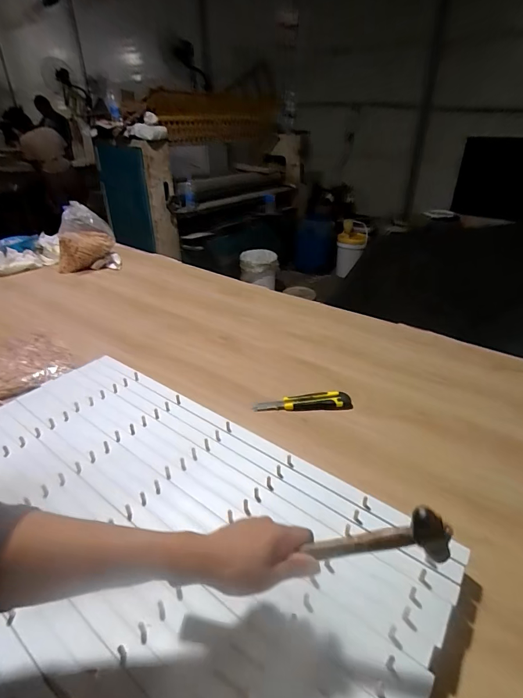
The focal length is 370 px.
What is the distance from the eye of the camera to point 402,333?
3.482ft

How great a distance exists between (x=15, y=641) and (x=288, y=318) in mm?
922

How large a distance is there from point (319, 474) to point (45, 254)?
1547 mm

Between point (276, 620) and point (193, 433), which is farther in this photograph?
point (193, 433)

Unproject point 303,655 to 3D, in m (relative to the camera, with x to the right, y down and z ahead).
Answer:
(0.043, 0.311, 0.378)

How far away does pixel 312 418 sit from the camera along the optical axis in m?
0.759

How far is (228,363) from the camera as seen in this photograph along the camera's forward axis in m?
0.932

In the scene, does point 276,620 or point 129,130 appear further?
point 129,130

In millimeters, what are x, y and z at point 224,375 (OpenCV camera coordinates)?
(-89, 63, 887)

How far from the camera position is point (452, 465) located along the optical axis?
646mm

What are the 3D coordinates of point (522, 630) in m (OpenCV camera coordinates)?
(0.313, 0.336, 0.445)

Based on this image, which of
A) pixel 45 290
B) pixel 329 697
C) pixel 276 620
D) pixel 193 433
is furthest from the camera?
pixel 45 290

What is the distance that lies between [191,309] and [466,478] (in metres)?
0.867

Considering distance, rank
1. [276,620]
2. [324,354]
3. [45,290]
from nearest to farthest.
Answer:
[276,620], [324,354], [45,290]

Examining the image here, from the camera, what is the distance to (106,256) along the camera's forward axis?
4.910ft

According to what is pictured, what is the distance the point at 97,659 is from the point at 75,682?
0.075 ft

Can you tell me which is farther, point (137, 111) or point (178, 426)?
point (137, 111)

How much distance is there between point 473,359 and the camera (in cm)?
92.0

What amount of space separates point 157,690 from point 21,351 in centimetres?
82.6

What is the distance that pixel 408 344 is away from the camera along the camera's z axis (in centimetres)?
100.8

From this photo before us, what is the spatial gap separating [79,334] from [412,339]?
3.033ft

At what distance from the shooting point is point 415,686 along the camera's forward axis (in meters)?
0.357

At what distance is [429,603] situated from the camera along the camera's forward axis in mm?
422
